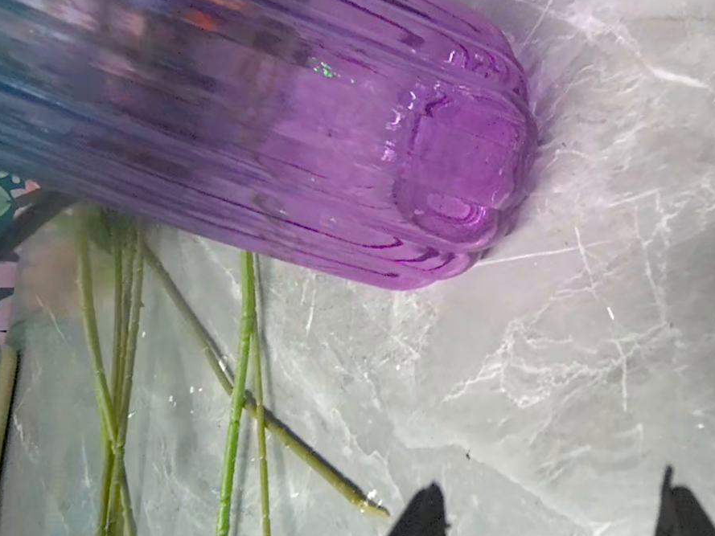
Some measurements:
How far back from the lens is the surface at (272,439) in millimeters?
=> 314 mm
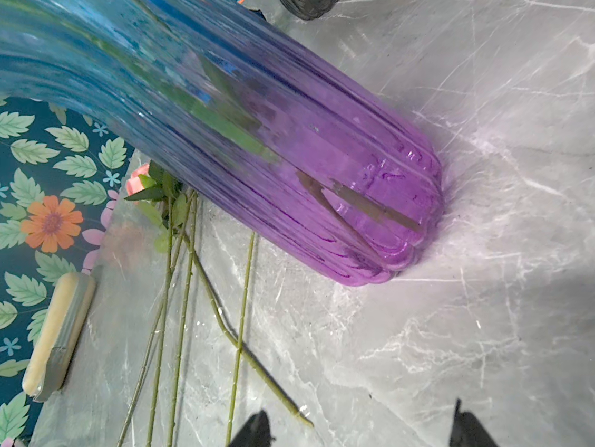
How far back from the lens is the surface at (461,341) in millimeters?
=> 176 mm
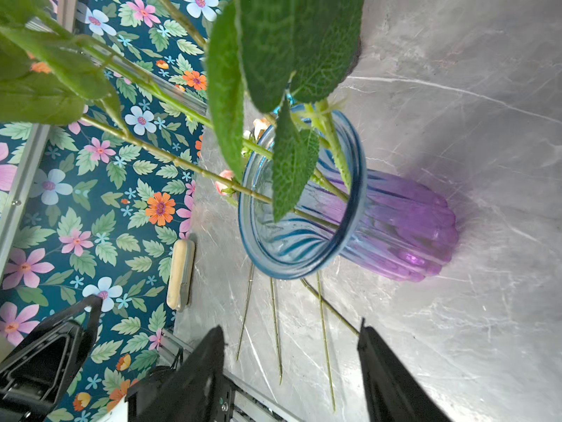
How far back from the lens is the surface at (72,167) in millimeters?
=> 655 mm
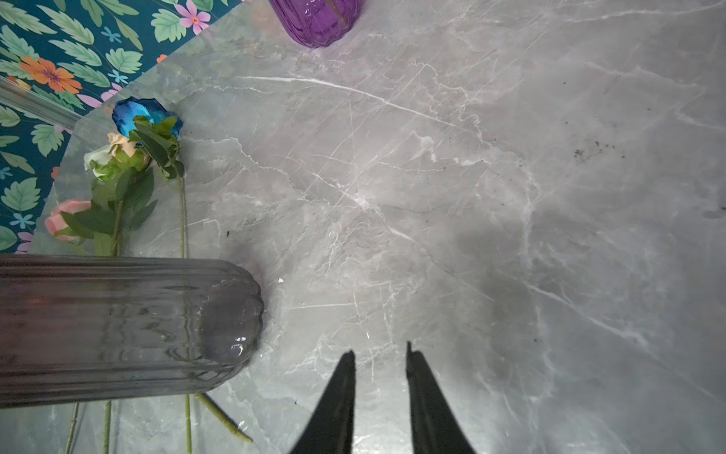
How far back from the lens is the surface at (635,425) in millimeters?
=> 126 mm
